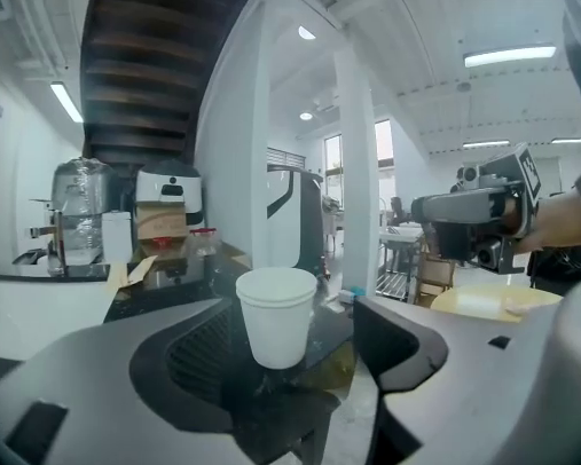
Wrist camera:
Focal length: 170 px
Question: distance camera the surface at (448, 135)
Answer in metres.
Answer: about 2.98 meters

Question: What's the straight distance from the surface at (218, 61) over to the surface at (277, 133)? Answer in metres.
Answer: about 6.54 meters

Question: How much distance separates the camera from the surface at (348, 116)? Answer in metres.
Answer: about 1.23 meters

